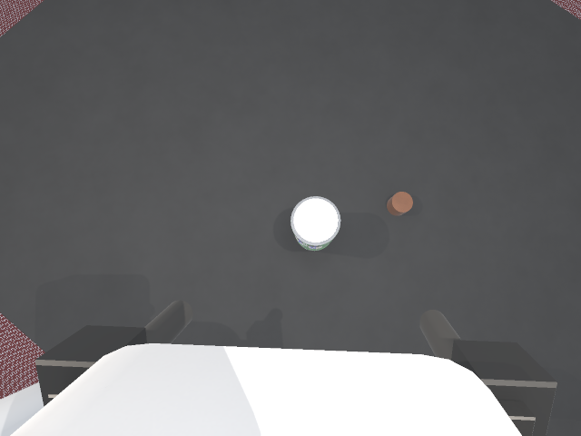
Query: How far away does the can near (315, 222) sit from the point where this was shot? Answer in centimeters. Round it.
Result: Depth: 37 centimeters.
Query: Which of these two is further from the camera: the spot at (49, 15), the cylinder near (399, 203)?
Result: The spot at (49, 15), by depth.
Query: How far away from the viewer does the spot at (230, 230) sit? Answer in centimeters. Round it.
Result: It's 50 centimeters away.
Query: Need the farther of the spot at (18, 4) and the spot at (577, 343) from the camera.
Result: It would be the spot at (18, 4).
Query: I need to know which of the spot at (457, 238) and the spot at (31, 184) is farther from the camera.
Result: The spot at (31, 184) is further away.
